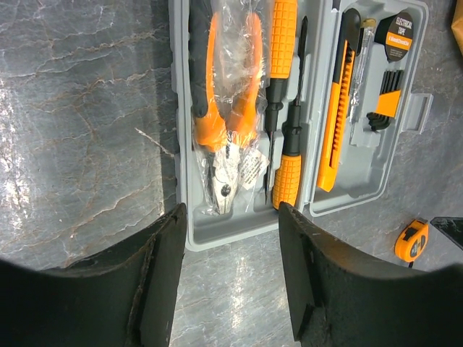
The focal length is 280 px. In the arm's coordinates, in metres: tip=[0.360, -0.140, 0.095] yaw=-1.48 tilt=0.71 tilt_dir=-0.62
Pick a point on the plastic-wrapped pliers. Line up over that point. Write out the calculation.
Plastic-wrapped pliers: at (224, 135)
Where the gripper would land: (188, 175)
Offset right in the image ~ 0.026 m
Offset up in the image ~ 0.028 m
Image right, in the arm's axes = (cos(yaw), sin(yaw)) = (cos(-1.48), sin(-1.48)) = (0.091, -0.996)
Image up, in the arm's axes = (-sin(yaw), cos(yaw)) = (0.996, 0.091)
Move = offset right * image right + offset up * image up = 0.026 * (0.091, -0.996) + 0.028 * (0.996, 0.091) = (0.030, -0.023) m
New position = tip + move = (0.360, -0.140) + (0.030, -0.023) = (0.390, -0.163) m
Distance to move = sqrt(0.030**2 + (-0.023)**2) = 0.038 m
Lined up to begin with (within 0.02 m)? 0.038 >= 0.02, so no
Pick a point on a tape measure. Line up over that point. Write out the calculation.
Tape measure: at (412, 241)
Where the gripper would land: (188, 175)
Offset right in the image ~ 0.358 m
Offset up in the image ~ -0.176 m
Image right, in the arm's axes = (cos(yaw), sin(yaw)) = (cos(-1.48), sin(-1.48)) = (0.091, -0.996)
Image up, in the arm's axes = (-sin(yaw), cos(yaw)) = (0.996, 0.091)
Move = offset right * image right + offset up * image up = 0.358 * (0.091, -0.996) + (-0.176) * (0.996, 0.091) = (-0.143, -0.373) m
New position = tip + move = (0.360, -0.140) + (-0.143, -0.373) = (0.217, -0.513) m
Distance to move = sqrt((-0.143)**2 + (-0.373)**2) = 0.399 m
Lined up to begin with (within 0.02 m)? 0.399 >= 0.02, so no
